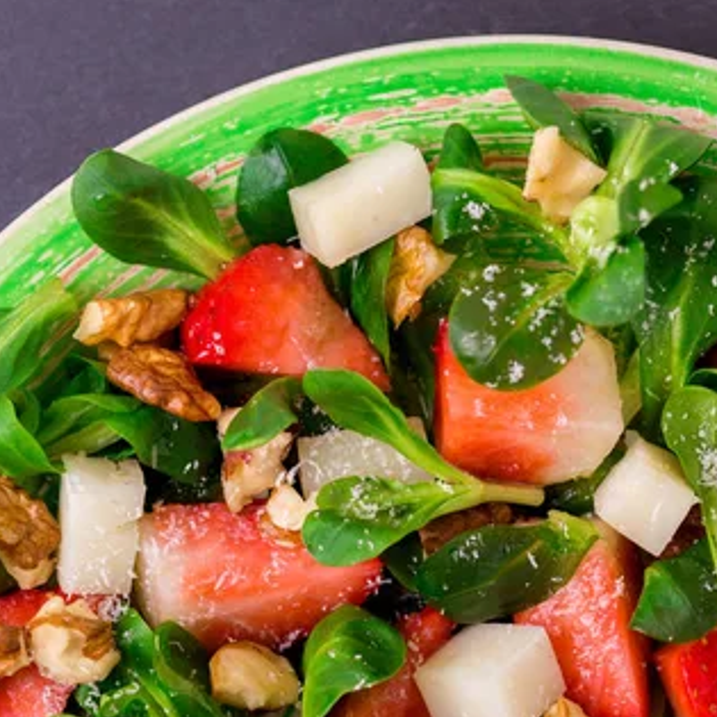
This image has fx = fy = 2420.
[request] Measure the width of the small green leaf at (504, 567) from the image. I need it in m. Answer in a sentence.
[reply] It's about 0.013m across.
[request] Would you say the sliced strawberry at (237, 577) is wider than 0.04m?
[reply] No.
[request] Jaw opening for the white cheese cube at (363, 203) in m? Tell me briefly.
[reply] 0.013m wide.
[request] What length does the sliced strawberry at (237, 577) have in m? Tell me briefly.
[reply] Estimated 0.035m.
[request] how far is the sliced strawberry at (237, 577) from the white cheese cube at (363, 203) in real life
I need it in m. Answer in a sentence.
[reply] That's roughly 0.059m.
[request] What would a ruler say the white cheese cube at (363, 203) is, lengthwise in m? Tell me briefly.
[reply] Probably 0.021m.
